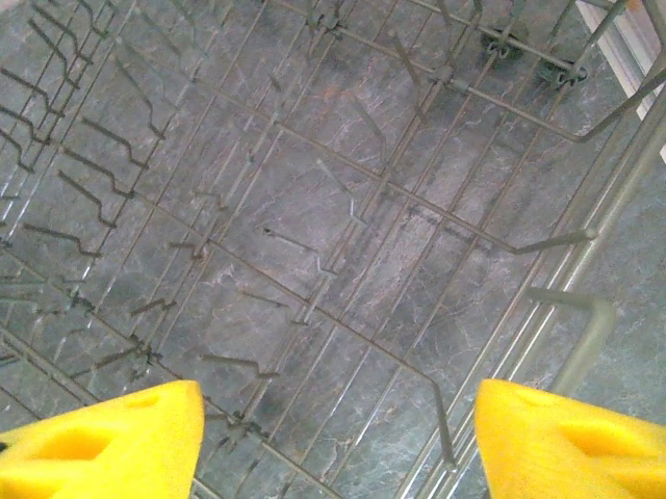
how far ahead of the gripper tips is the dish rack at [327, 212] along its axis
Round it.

Approx. 25 centimeters.

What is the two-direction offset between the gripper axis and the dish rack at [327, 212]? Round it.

1 centimeter to the left, 5 centimeters down.

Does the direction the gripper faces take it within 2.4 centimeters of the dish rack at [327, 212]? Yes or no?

No.

